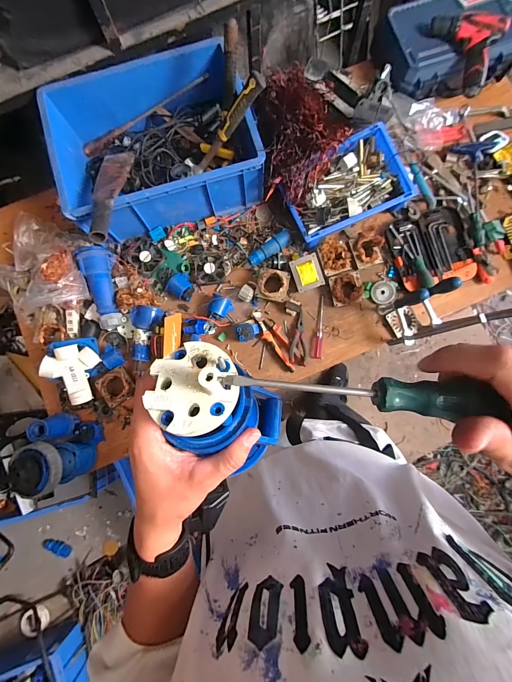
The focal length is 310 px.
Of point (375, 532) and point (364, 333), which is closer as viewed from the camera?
point (375, 532)

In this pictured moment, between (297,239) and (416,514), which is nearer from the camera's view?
(416,514)

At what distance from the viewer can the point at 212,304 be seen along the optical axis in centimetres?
82.1

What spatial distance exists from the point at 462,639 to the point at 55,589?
1.879 meters

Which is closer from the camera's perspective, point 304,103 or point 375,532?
point 375,532

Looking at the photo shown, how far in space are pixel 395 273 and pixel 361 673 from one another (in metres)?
0.843

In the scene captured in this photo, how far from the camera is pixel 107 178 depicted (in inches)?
29.72

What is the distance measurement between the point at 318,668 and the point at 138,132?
111.7 cm

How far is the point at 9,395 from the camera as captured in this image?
43.52 inches

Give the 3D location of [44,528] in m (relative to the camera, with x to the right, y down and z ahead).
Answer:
(-0.998, 0.886, 1.453)

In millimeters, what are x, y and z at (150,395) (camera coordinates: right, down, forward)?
(-73, 38, 212)

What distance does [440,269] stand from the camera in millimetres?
857

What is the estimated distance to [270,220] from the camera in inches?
34.61

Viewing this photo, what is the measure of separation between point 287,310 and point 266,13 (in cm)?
103.4

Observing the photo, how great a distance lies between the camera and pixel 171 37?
31.55 inches

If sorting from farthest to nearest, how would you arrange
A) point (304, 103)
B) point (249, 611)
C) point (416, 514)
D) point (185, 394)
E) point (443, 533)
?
1. point (304, 103)
2. point (416, 514)
3. point (443, 533)
4. point (249, 611)
5. point (185, 394)

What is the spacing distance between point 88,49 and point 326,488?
43.44 inches

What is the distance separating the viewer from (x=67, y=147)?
762mm

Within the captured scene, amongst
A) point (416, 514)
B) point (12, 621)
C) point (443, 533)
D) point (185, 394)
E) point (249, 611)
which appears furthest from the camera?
point (12, 621)

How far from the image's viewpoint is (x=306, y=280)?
0.797 metres

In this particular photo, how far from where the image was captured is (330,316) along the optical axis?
0.865 metres

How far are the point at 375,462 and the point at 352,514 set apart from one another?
0.487 ft

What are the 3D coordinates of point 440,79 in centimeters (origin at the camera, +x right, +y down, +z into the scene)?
(51.3, -72.9, 85.7)
